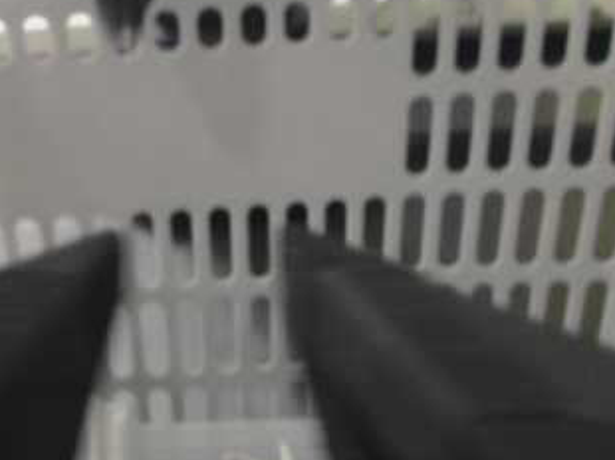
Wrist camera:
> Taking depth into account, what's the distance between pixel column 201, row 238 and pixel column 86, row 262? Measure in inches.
10.2 inches
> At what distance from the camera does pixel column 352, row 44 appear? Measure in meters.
0.366 meters
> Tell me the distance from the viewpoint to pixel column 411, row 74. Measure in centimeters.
37.4 centimeters
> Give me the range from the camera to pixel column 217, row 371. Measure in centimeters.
42.4 centimeters
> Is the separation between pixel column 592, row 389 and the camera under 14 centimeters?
Yes
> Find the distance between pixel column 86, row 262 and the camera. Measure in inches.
5.4 inches
